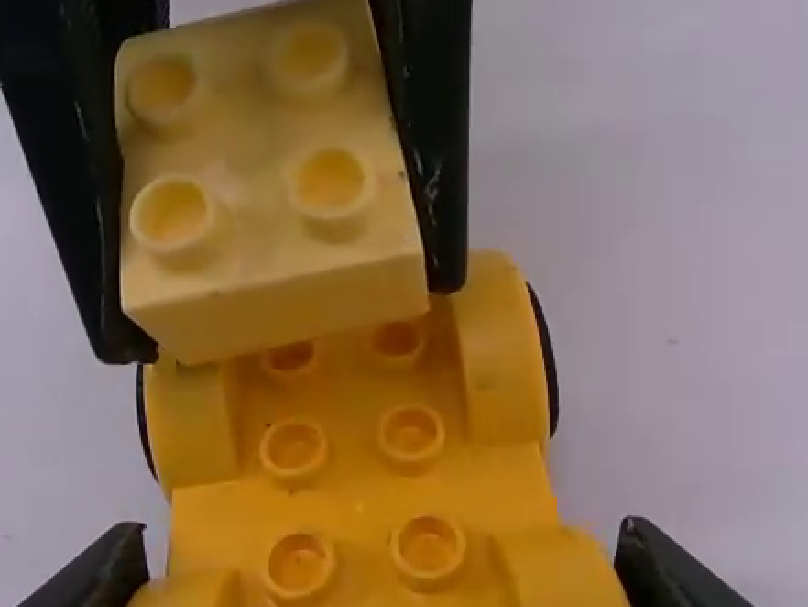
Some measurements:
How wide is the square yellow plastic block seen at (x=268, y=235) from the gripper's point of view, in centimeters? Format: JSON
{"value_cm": 3.1}
